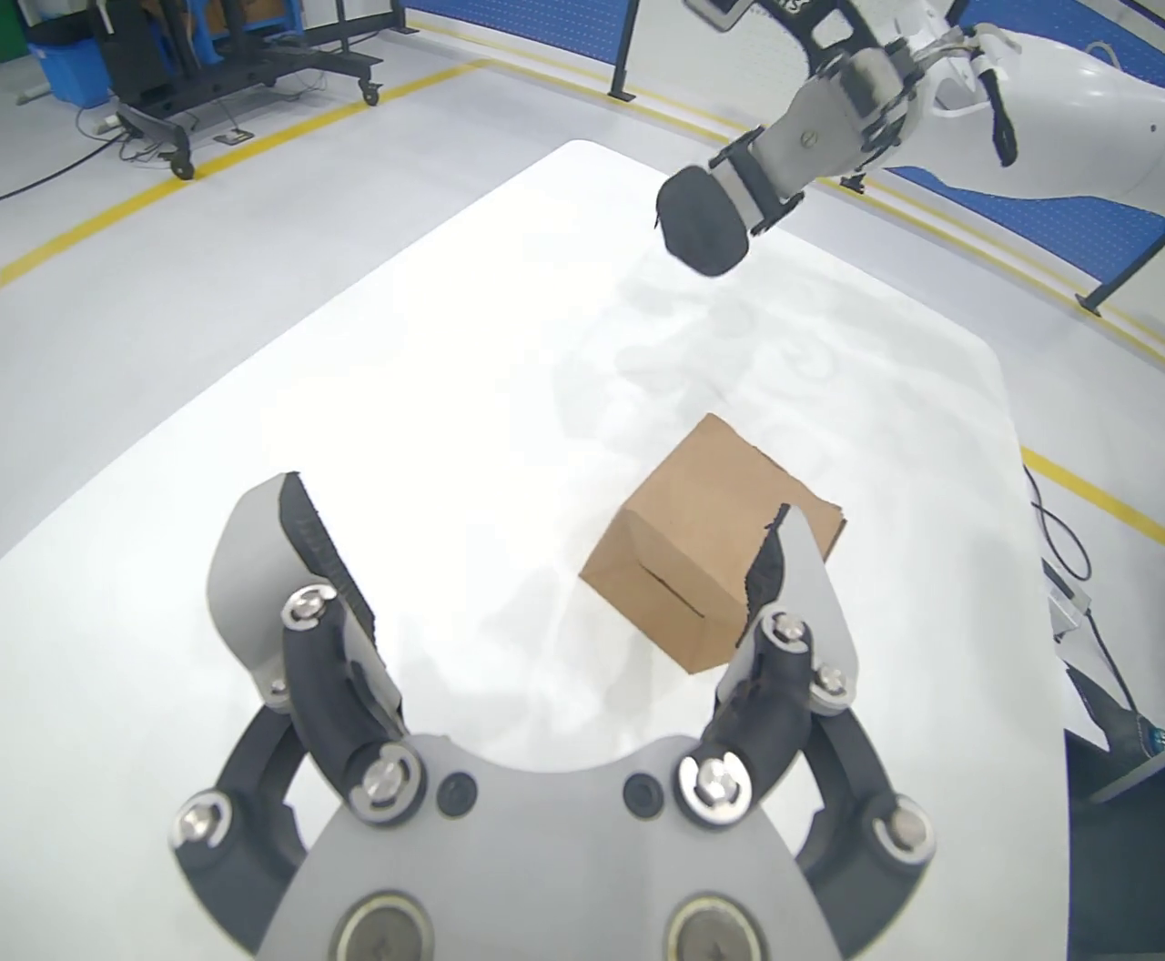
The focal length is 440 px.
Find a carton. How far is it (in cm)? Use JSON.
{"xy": [719, 554], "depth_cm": 17.5}
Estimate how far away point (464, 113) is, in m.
2.005
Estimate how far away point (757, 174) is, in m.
0.225
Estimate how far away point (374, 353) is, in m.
0.303
